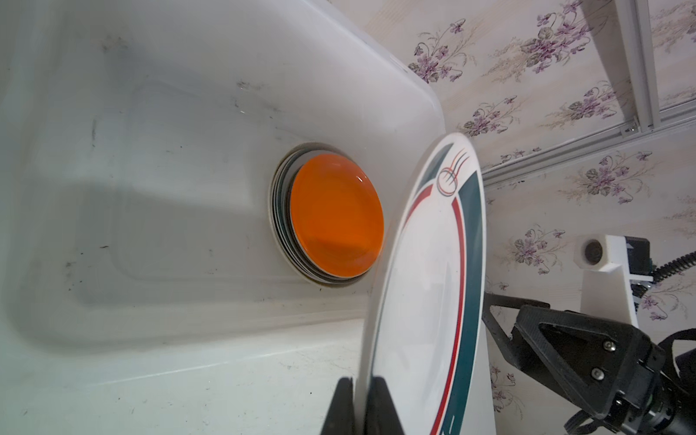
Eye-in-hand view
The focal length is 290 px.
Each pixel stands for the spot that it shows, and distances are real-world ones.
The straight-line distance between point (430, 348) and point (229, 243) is 250 millimetres.
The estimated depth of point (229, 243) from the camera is 336 millimetres.
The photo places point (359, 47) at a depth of 356 millimetres.
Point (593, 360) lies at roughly 204 millimetres from the camera.
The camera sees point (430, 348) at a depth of 172 millimetres.
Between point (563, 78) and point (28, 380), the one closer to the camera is point (28, 380).
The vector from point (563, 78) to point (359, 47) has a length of 447 millimetres.
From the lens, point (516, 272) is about 765 millimetres away.
